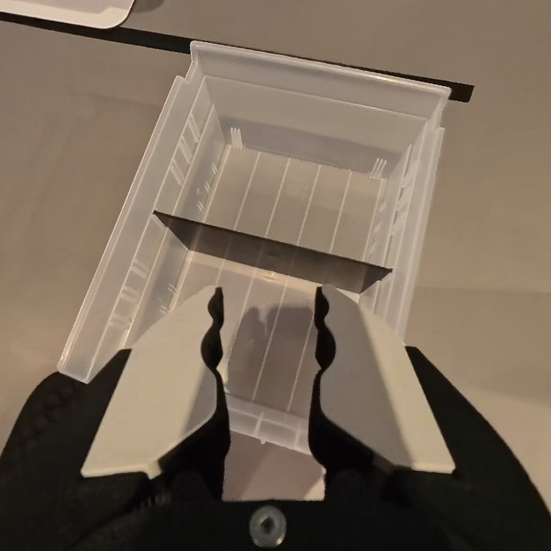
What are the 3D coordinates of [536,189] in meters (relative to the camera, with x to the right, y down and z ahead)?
(0.272, -0.087, 0.344)

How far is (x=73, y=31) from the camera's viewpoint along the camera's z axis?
0.43m

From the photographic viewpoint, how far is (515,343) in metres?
0.30

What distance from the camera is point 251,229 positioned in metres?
0.34

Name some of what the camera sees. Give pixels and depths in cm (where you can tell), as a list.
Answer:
- black divider (275,253): 27.6 cm
- clear plastic bin (182,144)

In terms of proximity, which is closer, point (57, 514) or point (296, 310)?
point (57, 514)

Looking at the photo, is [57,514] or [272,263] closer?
[57,514]

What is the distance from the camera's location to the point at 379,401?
0.07m

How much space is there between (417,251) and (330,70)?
0.16m

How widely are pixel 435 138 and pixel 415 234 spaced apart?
0.08 m

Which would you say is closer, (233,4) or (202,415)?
(202,415)

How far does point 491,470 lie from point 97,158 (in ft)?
1.43

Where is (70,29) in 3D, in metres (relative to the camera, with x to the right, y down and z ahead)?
(-0.263, -0.311, 0.435)

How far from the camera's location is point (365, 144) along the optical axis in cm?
32.1

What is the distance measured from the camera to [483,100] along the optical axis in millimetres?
379

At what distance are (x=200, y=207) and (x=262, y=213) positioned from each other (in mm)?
66

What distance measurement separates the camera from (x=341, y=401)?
74 mm

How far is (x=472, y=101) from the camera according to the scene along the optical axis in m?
0.38
